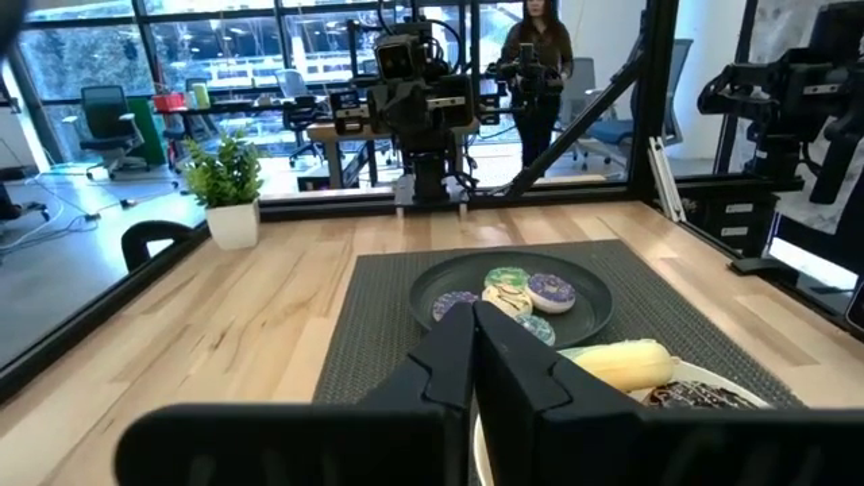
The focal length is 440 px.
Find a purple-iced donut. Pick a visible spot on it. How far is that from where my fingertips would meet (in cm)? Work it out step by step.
Where the fingertips would meet: pixel (475, 324), depth ≈ 11.0 cm
Purple-iced donut: pixel (550, 290), depth ≈ 42.9 cm
Ahead = object depth − fingertip depth = 42.9 − 11.0 = 31.9 cm
Right of the fingertips ≈ 10.3 cm
Down from the fingertips ≈ 2.3 cm
Total distance = √(ahead² + right² + down²) = √(31.9² + 10.3² + 2.3²) = 33.6 cm
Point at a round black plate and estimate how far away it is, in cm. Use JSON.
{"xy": [454, 276], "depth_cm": 49.0}
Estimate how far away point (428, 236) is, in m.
0.651
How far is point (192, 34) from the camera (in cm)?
365.2
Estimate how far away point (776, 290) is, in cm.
45.6
